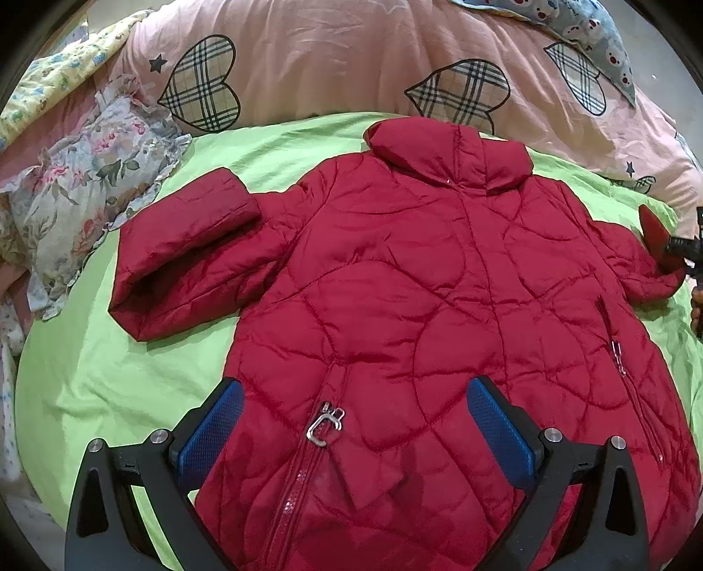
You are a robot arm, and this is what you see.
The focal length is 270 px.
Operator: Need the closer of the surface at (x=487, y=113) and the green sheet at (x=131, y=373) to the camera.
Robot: Looks like the green sheet at (x=131, y=373).
